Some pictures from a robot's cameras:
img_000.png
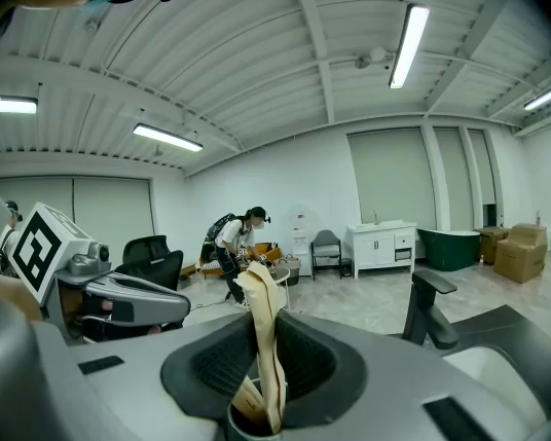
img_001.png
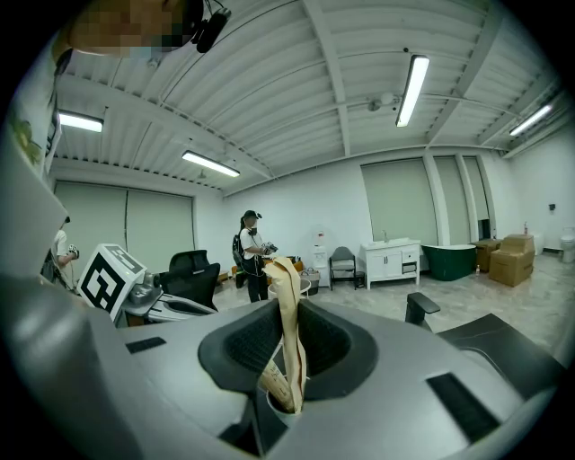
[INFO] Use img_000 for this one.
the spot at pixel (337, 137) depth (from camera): 2.9 m
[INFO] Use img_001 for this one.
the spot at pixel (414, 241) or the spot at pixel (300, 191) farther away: The spot at pixel (300, 191)
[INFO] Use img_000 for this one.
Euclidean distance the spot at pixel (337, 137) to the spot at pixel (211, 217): 3.5 m
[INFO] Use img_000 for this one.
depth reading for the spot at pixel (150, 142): 2.4 m
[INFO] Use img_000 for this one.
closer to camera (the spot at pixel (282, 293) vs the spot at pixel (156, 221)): The spot at pixel (282, 293)
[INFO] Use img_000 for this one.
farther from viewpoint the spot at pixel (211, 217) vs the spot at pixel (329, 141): The spot at pixel (211, 217)
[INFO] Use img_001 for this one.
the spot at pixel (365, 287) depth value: 2.5 m
